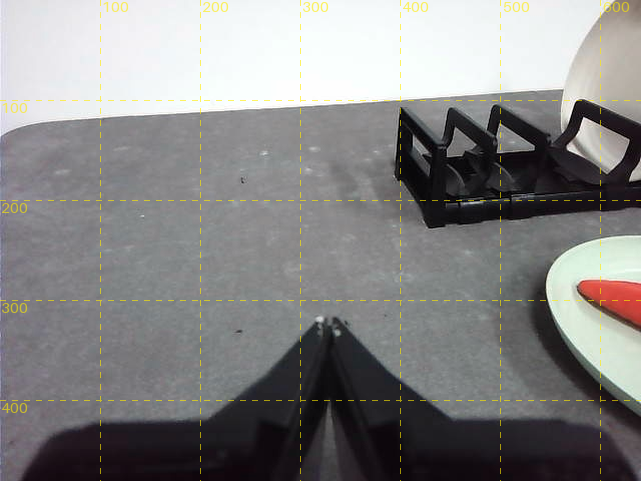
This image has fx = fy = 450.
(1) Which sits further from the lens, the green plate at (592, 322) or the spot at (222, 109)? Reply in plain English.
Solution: Comparing the spot at (222, 109) with the green plate at (592, 322), the object at greater depth is the spot at (222, 109).
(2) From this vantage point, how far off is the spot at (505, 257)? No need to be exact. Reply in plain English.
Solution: The z-distance from the camera to the spot at (505, 257) is 377 millimetres.
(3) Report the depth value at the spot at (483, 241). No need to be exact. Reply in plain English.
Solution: The spot at (483, 241) lies at roughly 398 millimetres from the camera.
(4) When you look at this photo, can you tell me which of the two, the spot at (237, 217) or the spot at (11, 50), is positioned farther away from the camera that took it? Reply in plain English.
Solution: Between the spot at (237, 217) and the spot at (11, 50), the greater distance from the camera belongs to the spot at (11, 50).
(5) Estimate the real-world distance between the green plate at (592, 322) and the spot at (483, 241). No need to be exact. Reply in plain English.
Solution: The segment joining the green plate at (592, 322) and the spot at (483, 241) has a length of 113 millimetres.
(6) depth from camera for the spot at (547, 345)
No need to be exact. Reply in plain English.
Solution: The depth of the spot at (547, 345) is 294 millimetres.
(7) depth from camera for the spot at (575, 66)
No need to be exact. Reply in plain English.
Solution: The camera sees the spot at (575, 66) at a depth of 518 millimetres.
